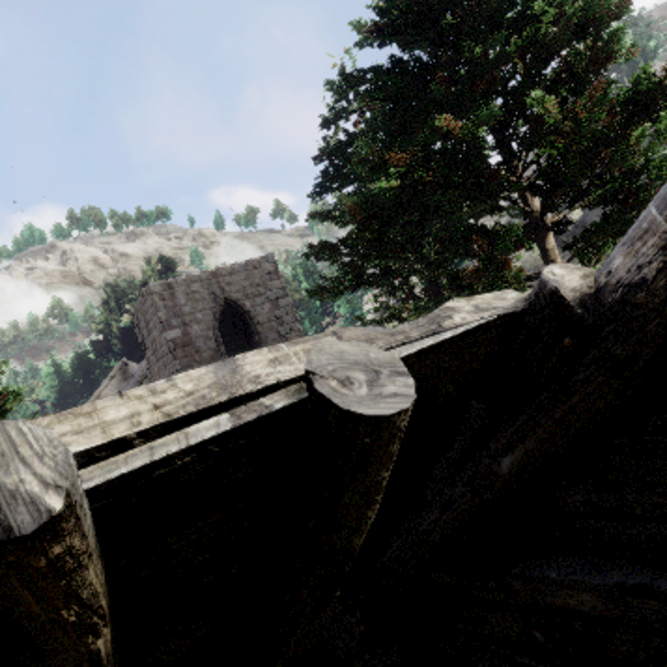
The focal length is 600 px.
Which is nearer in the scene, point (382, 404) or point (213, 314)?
point (382, 404)

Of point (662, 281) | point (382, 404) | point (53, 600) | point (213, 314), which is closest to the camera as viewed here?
point (53, 600)

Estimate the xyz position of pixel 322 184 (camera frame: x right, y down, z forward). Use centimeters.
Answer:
(-35, -448, 1769)

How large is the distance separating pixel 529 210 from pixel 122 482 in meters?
8.61

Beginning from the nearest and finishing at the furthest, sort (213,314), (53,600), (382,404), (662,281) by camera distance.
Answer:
(53,600) < (382,404) < (662,281) < (213,314)

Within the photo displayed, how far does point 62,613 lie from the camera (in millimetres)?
1254

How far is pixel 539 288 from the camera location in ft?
6.47

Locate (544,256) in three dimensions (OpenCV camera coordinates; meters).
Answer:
(3.10, -1.14, 8.94)

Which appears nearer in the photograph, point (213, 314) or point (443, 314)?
point (443, 314)

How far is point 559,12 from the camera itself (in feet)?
23.7

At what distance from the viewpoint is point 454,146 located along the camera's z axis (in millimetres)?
7182

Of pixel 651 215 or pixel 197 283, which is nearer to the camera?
pixel 651 215

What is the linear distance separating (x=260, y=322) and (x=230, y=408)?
24.9 metres

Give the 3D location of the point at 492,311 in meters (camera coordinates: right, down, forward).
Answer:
(0.51, -0.08, 1.96)

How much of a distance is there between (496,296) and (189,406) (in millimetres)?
1134

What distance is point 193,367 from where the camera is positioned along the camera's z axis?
24360 millimetres

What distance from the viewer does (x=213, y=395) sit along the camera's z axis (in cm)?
147

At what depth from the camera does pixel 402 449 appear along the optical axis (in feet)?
7.82

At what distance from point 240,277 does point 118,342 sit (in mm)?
38428

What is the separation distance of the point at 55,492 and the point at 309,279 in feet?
243

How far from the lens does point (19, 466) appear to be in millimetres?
1054

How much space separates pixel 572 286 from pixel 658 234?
32 centimetres

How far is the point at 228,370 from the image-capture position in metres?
1.54
